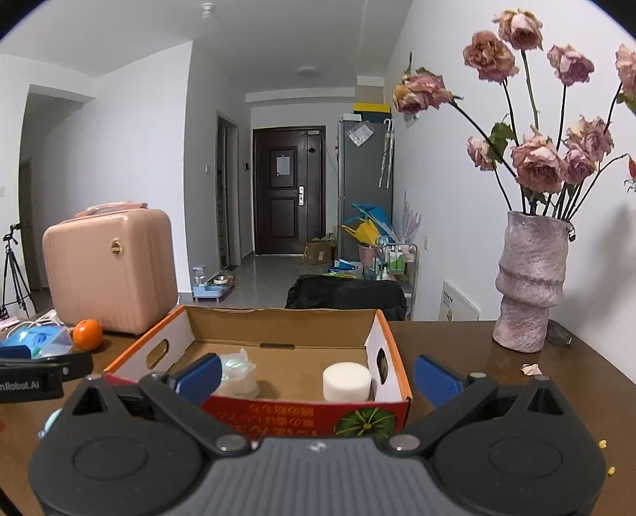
Looking through the camera, pixel column 385, row 189 is about 9.4 ft away.
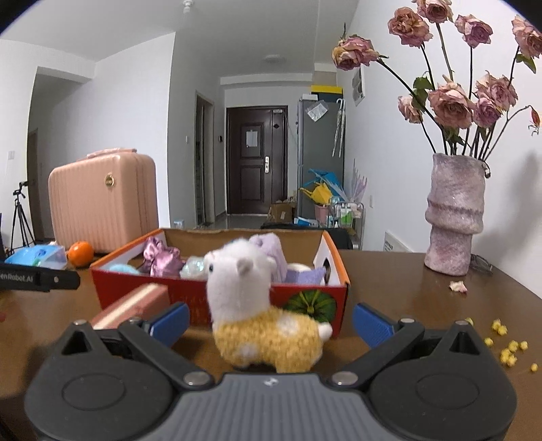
Looking through the camera, pixel column 312, row 361 is about 0.7 ft away.
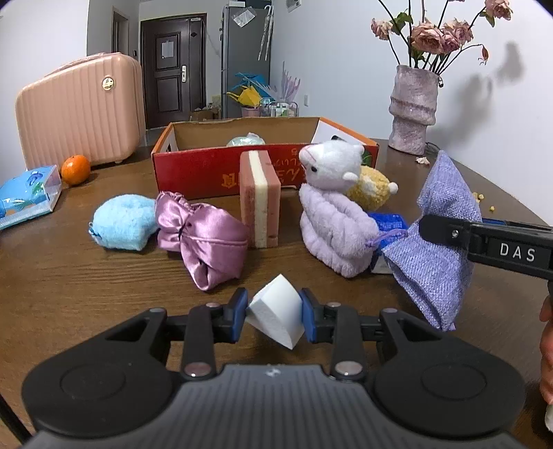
Looking through the camera, pixel column 425, row 242 is about 0.6 ft away.
